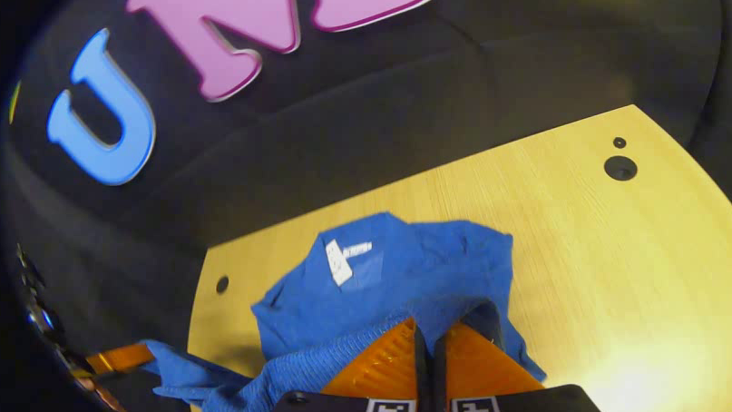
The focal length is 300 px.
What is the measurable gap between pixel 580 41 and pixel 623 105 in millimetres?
224

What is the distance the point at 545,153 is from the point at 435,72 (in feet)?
0.81

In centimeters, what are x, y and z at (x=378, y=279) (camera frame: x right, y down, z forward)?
(1.6, 12.5, 42.8)

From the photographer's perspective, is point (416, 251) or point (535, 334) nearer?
point (535, 334)

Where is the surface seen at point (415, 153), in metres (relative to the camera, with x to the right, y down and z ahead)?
(0.086, -0.104, 0.495)

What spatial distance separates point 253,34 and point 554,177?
496mm

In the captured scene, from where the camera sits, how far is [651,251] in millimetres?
228

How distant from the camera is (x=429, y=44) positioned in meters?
0.31

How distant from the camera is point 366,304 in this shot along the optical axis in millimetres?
408

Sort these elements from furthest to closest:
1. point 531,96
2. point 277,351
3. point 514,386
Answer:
point 277,351 > point 531,96 > point 514,386

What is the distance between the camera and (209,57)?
312 mm

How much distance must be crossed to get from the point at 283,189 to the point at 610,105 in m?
0.67

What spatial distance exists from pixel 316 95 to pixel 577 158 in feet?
1.40

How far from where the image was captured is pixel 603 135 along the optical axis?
36.9 centimetres

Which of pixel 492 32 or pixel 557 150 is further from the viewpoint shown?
pixel 557 150

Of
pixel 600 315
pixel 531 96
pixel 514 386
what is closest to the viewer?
pixel 514 386

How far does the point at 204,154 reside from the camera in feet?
1.54

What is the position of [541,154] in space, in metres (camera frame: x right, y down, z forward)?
(0.295, -0.100, 0.420)

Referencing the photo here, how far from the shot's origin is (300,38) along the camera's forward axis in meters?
0.30

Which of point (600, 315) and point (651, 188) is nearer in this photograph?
point (600, 315)

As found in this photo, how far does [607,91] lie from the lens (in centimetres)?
34.3

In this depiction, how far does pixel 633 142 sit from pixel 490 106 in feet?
0.90

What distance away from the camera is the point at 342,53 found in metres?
0.33
